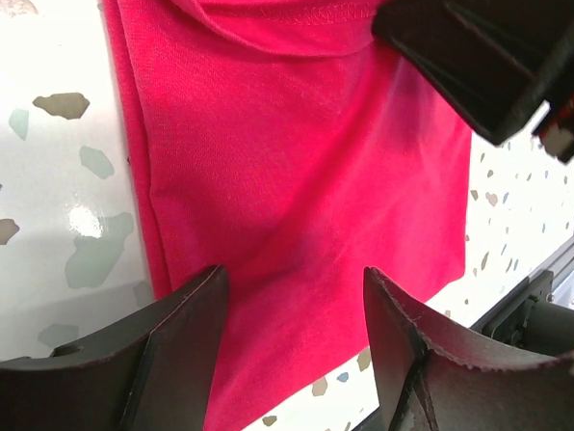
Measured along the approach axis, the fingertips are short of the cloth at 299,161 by 43 millimetres.
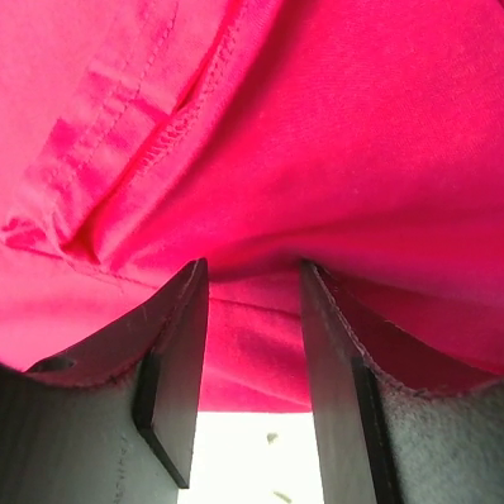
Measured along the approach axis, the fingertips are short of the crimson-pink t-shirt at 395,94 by 17 millimetres.
